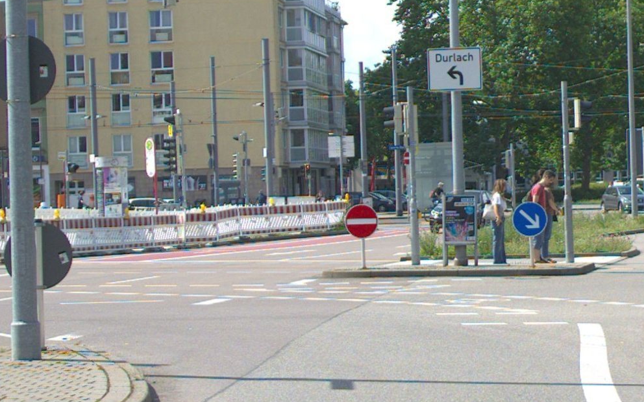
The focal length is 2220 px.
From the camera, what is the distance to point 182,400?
53.9 feet

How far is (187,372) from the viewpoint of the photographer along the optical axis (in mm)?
18875

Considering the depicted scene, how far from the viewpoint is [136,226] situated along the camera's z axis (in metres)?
62.8

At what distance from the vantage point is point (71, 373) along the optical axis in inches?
689

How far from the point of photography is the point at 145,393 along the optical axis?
1581cm

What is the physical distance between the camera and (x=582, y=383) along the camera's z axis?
17534 millimetres

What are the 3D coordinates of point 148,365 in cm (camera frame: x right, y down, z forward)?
(-146, 137, 1875)

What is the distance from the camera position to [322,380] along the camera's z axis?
18110mm

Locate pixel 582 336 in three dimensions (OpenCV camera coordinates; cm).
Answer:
(269, 139, 2296)

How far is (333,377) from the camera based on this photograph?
1828 cm

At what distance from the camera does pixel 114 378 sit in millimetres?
16899

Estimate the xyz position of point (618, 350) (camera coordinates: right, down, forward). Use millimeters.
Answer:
(2796, 1404, 20901)
